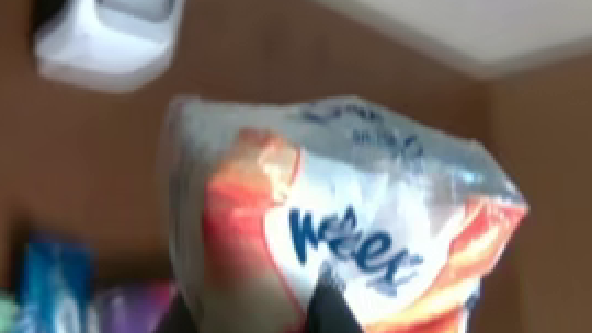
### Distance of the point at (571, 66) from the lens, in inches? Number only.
41.5

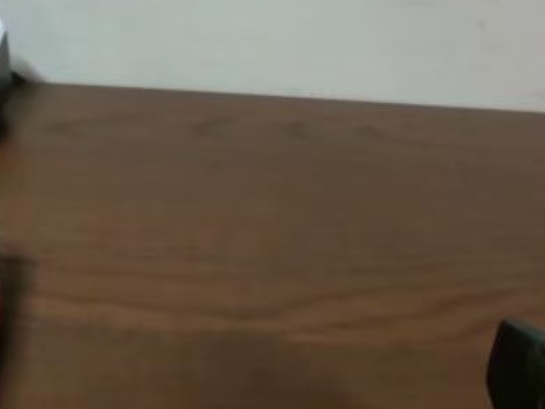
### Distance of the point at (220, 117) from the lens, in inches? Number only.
21.6

